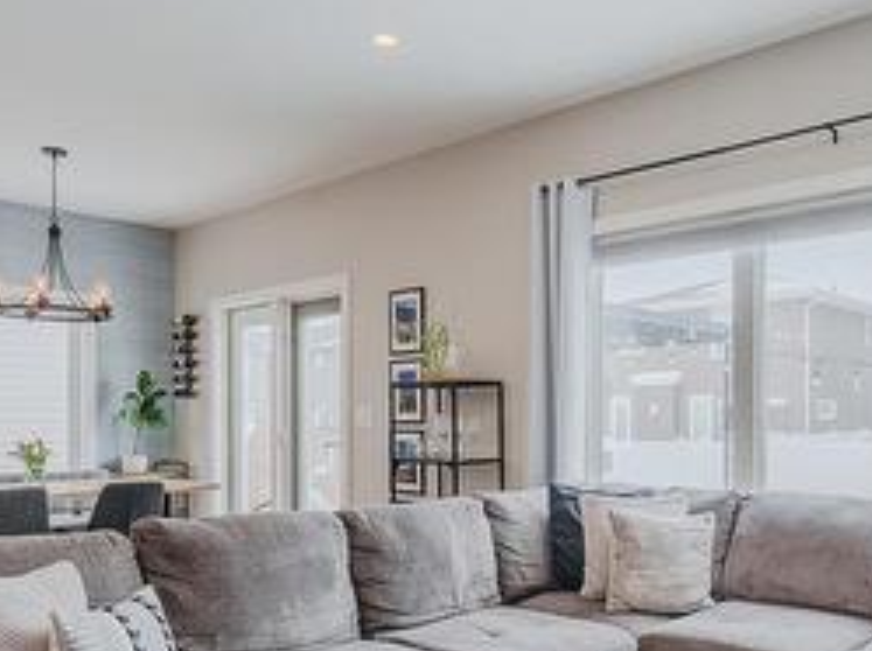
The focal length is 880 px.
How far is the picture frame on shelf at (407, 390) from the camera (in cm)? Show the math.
Edges: (406, 358), (407, 423)
Physical size ≈ 39.1 cm
Size in the image = √((407 - 406)² + (423 - 358)²) = 65 px
Distance = focal length · physical size / size in the image = 880 · 39.1 / 65 = 529.4 cm
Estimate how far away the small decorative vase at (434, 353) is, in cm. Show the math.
Edges: (438, 320), (435, 379)
Physical size ≈ 31.9 cm
Size in the image = √((438 - 435)² + (379 - 320)²) = 59 px
Distance = focal length · physical size / size in the image = 880 · 31.9 / 59 = 475.8 cm
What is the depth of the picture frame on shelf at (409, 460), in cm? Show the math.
Edges: (407, 430), (406, 498)
Physical size ≈ 40.4 cm
Size in the image = √((407 - 406)² + (498 - 430)²) = 68 px
Distance = focal length · physical size / size in the image = 880 · 40.4 / 68 = 522.8 cm
